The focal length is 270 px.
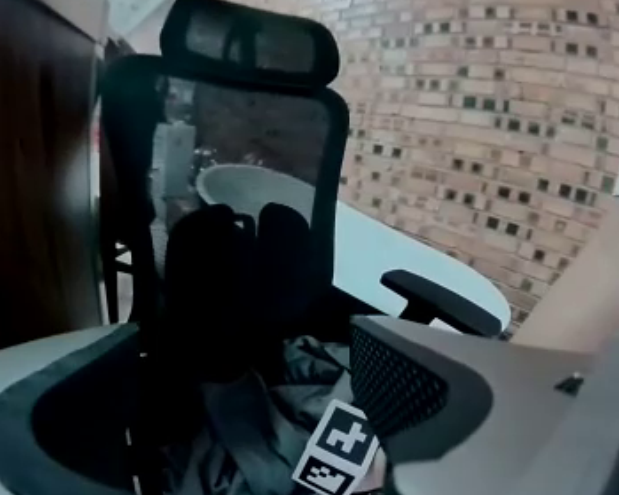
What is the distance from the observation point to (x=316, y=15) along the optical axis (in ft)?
3.70

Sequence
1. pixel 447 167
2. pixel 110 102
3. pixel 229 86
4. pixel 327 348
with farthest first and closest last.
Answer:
pixel 447 167, pixel 327 348, pixel 229 86, pixel 110 102

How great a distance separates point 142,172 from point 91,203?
10.7 cm

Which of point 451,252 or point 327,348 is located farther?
point 451,252

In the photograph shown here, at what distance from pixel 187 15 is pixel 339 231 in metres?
0.90

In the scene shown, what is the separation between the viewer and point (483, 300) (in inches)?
31.16

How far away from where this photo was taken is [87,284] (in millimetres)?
363

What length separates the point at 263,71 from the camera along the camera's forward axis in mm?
417

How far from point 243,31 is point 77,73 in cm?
29.7

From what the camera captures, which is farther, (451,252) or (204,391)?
(451,252)

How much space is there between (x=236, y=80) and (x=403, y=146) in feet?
2.96

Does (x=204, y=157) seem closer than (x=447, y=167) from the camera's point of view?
Yes

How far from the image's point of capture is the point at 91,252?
366 millimetres

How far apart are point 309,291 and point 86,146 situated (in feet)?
1.72

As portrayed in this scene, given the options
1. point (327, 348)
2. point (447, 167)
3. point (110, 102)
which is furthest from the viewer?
point (447, 167)

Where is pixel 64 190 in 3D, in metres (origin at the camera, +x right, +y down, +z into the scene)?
(-0.321, -0.062, 0.256)

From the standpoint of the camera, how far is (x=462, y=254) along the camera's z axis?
42.55 inches

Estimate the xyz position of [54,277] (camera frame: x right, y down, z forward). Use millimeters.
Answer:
(-322, 57, 253)

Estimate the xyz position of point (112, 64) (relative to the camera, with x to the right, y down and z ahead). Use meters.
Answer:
(-0.303, -0.282, 0.280)

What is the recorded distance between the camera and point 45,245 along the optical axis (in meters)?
0.23

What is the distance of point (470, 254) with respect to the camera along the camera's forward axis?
41.74 inches

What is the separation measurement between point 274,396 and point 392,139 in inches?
42.68

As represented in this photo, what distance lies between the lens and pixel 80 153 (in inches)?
10.99
